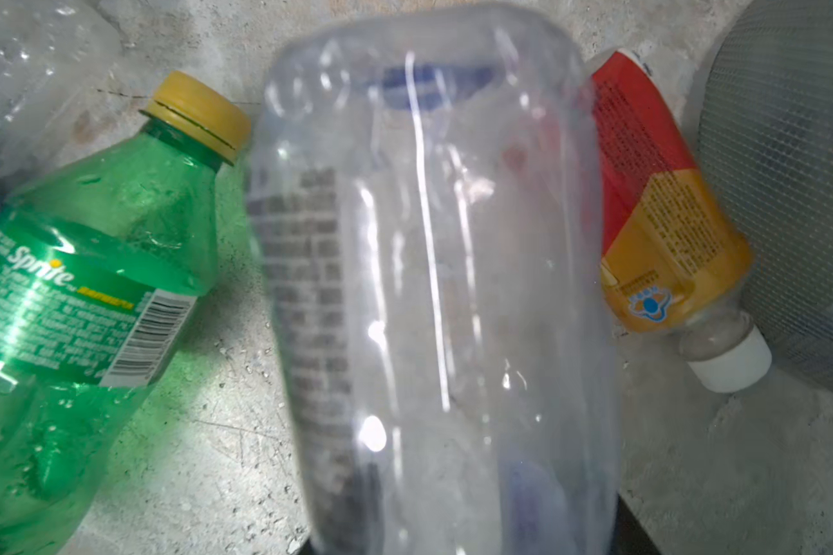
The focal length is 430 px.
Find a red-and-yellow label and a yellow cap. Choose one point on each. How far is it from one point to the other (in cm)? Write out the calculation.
Red-and-yellow label: at (678, 257), depth ≈ 16.2 cm
Yellow cap: at (188, 105), depth ≈ 14.7 cm
Gap in the image plane ≈ 18.0 cm
Depth gap = 16.2 - 14.7 = 1.5 cm
Distance = √(gap in the image plane² + depth gap²) = √(18.0² + 1.5²) = 18.1 cm
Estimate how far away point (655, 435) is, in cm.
21.0
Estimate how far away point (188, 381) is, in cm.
17.8
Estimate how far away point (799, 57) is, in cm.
15.5
